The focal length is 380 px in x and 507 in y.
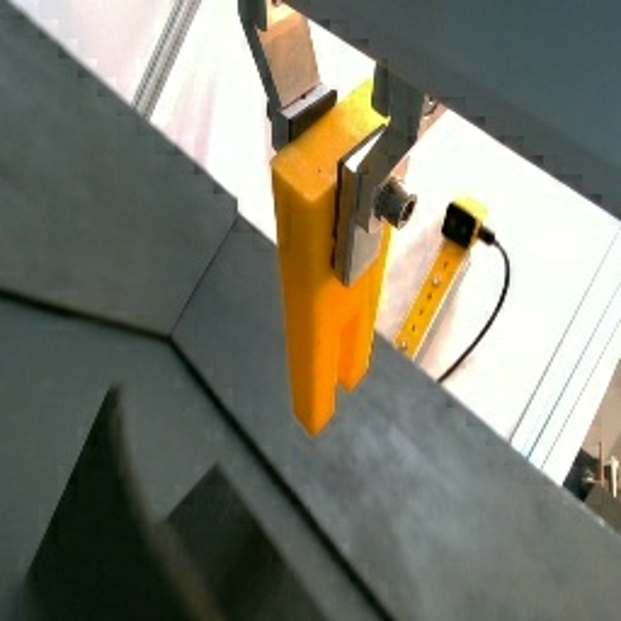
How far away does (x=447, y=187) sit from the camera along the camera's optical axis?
0.574m

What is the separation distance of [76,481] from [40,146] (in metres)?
0.293

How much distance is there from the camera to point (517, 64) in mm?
61

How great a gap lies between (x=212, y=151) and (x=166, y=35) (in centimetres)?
29.1

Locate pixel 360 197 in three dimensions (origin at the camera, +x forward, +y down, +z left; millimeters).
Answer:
(116, -26, -17)

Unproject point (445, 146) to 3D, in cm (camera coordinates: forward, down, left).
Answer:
(58.4, -19.3, -21.9)

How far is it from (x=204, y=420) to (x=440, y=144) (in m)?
0.467

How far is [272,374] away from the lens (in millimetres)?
437

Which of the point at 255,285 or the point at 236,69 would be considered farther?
the point at 236,69

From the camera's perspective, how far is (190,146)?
0.834 metres

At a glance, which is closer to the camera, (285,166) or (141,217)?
(285,166)

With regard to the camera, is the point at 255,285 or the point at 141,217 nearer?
the point at 141,217

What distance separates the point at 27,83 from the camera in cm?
34.8

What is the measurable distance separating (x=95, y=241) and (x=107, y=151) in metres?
0.082

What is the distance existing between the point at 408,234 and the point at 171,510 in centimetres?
45.9

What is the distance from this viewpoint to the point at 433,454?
39.2cm

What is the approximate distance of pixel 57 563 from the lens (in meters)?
0.161

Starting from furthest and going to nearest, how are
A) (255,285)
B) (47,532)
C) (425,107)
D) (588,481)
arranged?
(588,481) > (255,285) > (47,532) > (425,107)

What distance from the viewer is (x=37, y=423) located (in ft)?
0.774

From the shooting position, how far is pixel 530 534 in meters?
0.350

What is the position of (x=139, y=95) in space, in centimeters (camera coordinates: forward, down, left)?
(90.1, -39.0, 39.1)

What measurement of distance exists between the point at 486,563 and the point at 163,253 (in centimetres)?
42.4

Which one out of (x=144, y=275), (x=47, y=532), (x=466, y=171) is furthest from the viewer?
(x=466, y=171)
